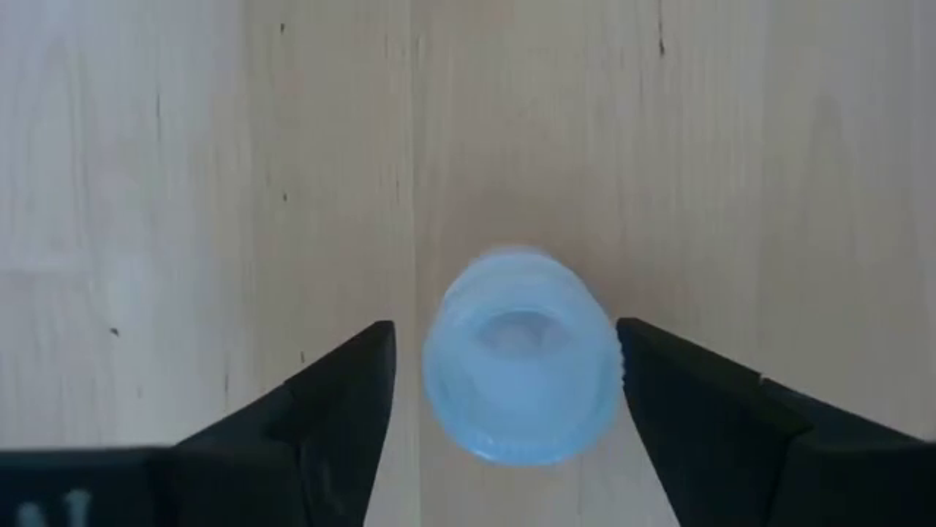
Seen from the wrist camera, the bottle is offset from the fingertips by six millimetres right.
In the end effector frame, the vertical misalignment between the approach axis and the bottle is seven millimetres down.
